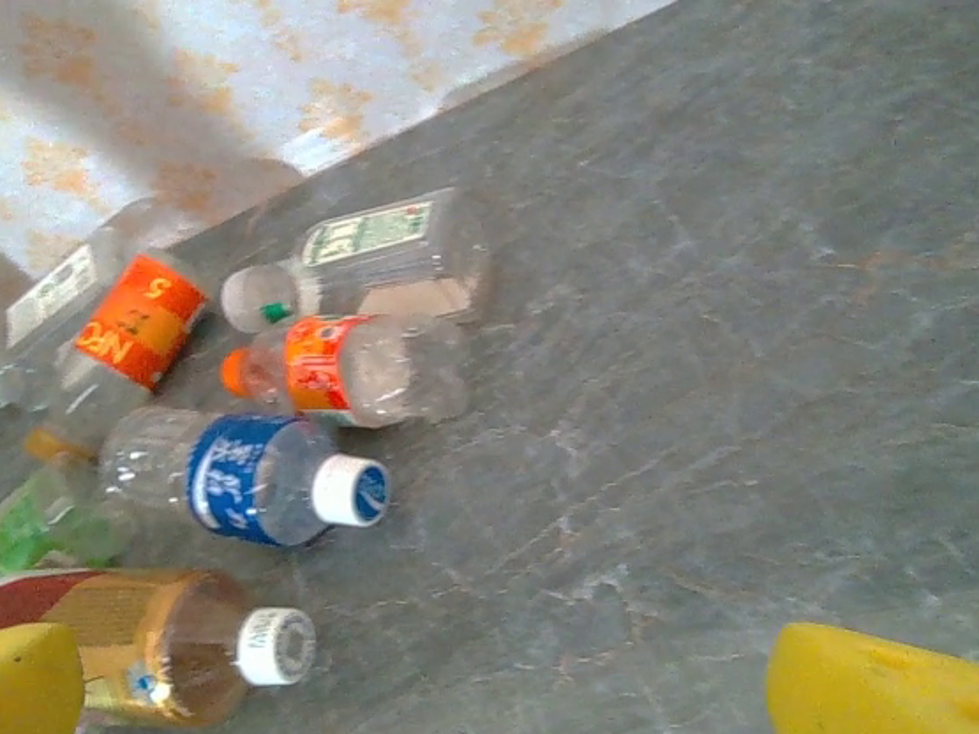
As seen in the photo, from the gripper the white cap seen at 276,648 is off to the left.
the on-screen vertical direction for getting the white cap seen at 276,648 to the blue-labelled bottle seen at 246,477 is up
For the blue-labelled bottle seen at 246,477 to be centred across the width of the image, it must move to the right.
